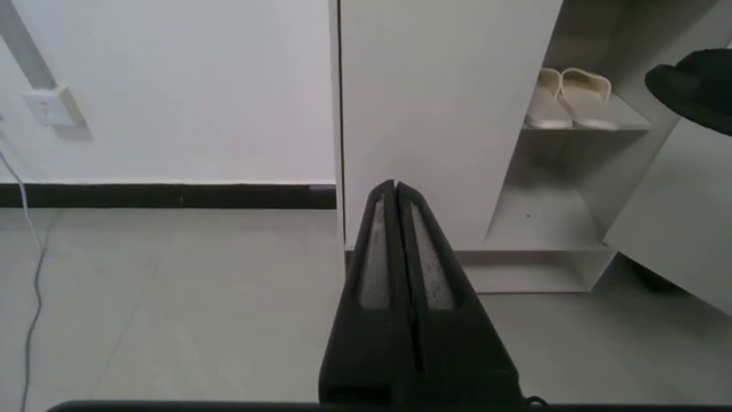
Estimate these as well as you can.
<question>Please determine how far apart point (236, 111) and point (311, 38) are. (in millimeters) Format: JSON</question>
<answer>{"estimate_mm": 235}</answer>
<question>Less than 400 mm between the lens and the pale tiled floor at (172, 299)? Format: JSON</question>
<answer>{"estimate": false}</answer>
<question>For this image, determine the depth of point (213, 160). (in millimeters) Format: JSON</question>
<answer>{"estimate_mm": 906}</answer>
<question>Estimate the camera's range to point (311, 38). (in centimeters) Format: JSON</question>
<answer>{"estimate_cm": 72.7}</answer>
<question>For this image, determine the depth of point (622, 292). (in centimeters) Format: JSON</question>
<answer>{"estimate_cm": 83.3}</answer>
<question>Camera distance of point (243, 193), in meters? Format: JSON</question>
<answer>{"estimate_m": 0.955}</answer>
